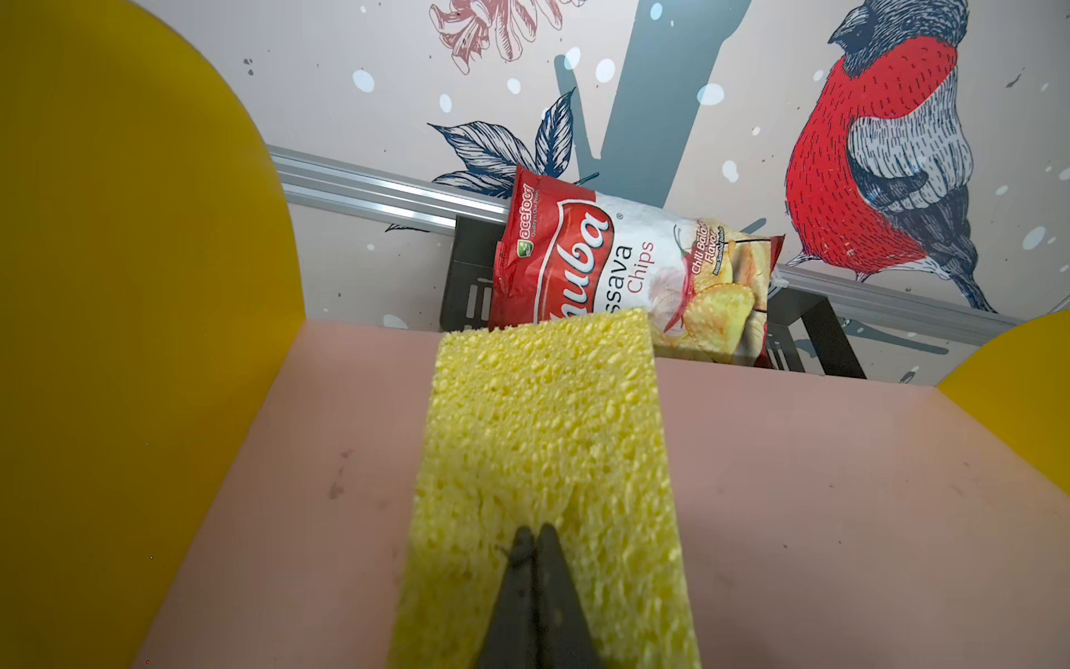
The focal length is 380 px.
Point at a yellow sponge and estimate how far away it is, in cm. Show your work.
Pixel: (544, 440)
Opposite edges: (416, 488), (670, 488)
Size in pixels = 670 - 416 = 254 px
Actual size ≈ 6.6 cm
Depth = focal length · actual size / size in pixels = 380 · 6.6 / 254 = 9.9 cm
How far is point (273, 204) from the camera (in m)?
0.144
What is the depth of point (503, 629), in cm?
6.4
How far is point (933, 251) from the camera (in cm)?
45.2
